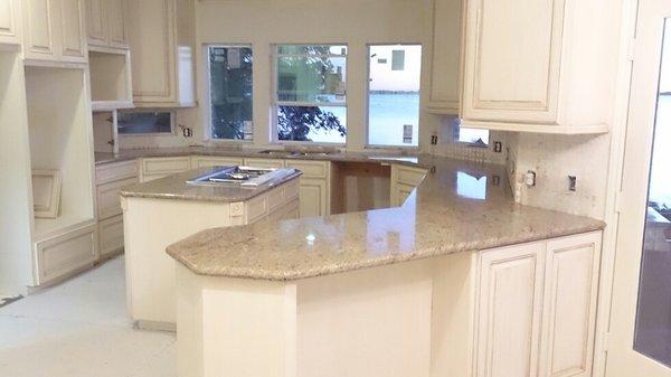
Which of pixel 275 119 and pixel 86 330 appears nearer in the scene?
pixel 86 330

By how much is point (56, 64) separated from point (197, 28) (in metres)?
2.33

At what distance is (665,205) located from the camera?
104 inches

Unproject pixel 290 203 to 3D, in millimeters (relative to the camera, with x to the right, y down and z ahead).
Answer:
(-354, 114, 4625)

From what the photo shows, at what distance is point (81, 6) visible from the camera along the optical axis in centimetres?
466

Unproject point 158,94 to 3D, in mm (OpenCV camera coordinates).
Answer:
(-1811, -960, 6043)

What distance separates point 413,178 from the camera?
17.6ft

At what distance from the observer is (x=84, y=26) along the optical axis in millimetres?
4707

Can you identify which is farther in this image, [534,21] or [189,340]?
[534,21]

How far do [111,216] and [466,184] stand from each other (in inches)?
122

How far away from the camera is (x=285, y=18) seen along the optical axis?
20.6 ft

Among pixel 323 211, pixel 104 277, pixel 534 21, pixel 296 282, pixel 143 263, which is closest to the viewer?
pixel 296 282

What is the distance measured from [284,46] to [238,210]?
3365 millimetres

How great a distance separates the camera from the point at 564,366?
286cm

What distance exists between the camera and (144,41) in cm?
591

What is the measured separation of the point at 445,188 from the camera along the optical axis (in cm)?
394

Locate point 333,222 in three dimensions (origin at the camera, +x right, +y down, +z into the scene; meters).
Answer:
(-0.01, 0.16, 2.78)

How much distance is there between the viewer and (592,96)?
2.71 m

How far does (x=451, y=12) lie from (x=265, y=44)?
2.13 meters

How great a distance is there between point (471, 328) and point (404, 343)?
34 cm

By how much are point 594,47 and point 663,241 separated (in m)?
0.92

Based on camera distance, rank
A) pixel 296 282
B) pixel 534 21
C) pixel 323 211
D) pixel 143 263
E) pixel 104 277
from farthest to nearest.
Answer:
pixel 323 211
pixel 104 277
pixel 143 263
pixel 534 21
pixel 296 282

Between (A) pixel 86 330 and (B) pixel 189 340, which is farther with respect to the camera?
(A) pixel 86 330
